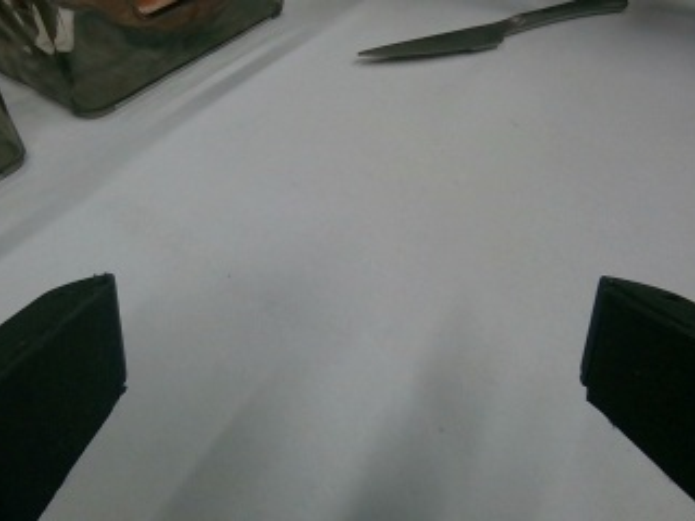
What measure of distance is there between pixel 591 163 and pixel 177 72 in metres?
0.20

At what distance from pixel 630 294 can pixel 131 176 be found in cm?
16.8

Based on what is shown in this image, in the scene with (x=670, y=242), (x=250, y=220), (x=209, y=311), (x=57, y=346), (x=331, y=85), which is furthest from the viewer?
(x=331, y=85)

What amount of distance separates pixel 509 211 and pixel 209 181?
4.83 inches

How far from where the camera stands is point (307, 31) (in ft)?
0.89

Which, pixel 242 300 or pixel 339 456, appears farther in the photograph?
pixel 242 300

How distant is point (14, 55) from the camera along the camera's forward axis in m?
0.19

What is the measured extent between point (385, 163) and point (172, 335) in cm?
11.6

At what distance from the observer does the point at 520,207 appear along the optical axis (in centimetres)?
20.3

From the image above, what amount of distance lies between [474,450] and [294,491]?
52 millimetres

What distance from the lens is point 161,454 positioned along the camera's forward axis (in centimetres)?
11.9

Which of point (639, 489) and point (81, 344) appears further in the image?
point (639, 489)

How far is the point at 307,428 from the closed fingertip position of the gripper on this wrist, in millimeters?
44

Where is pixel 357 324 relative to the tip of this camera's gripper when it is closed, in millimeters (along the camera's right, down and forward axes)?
(2, 13, 40)

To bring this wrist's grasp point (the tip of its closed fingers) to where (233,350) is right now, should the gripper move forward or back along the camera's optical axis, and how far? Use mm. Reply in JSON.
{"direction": "forward", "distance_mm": 27}

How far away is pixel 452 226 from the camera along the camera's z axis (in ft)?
0.62

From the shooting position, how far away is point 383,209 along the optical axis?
189 mm

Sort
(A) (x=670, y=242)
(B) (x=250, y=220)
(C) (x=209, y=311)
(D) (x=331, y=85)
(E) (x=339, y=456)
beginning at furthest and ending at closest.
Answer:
1. (D) (x=331, y=85)
2. (A) (x=670, y=242)
3. (B) (x=250, y=220)
4. (C) (x=209, y=311)
5. (E) (x=339, y=456)

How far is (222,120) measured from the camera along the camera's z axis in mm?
209

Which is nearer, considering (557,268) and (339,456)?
(339,456)

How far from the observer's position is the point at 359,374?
0.14 metres

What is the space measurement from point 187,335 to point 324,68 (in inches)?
6.65

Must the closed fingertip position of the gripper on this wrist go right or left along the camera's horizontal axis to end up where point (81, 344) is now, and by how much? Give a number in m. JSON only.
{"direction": "left", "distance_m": 0.041}

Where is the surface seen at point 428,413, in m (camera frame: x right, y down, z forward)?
(0.023, 0.044, 0.139)

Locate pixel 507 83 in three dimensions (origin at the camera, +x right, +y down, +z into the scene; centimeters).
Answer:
(8.7, -9.7, 26.6)

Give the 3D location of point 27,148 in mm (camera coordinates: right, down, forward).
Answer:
(-129, -45, 180)

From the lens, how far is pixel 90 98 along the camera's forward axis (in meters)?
0.19
